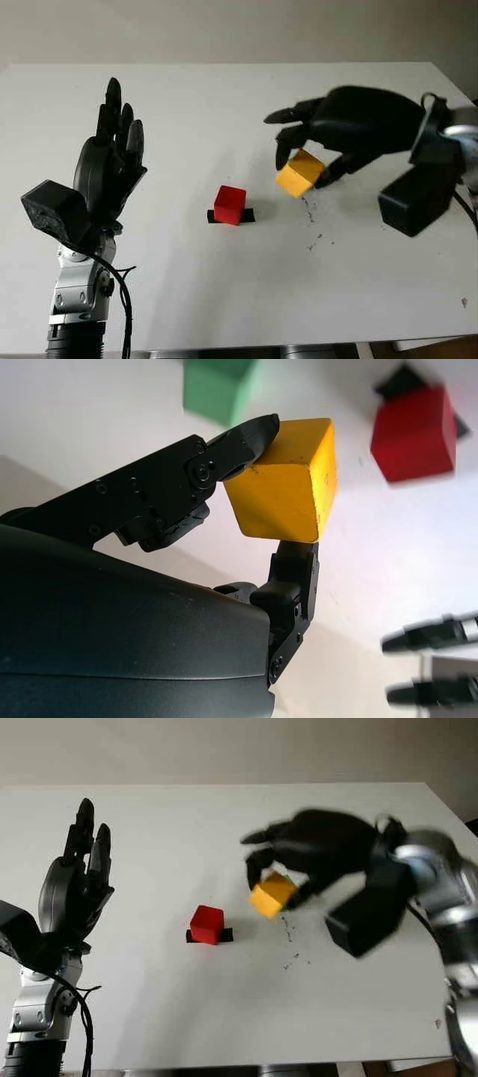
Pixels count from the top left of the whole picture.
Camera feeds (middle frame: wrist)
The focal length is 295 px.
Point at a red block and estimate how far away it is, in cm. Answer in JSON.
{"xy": [416, 431], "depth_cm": 19.5}
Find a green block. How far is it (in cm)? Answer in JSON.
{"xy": [220, 389], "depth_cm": 21.8}
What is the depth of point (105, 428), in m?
0.384
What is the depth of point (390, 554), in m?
0.413
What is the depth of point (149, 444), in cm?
37.8
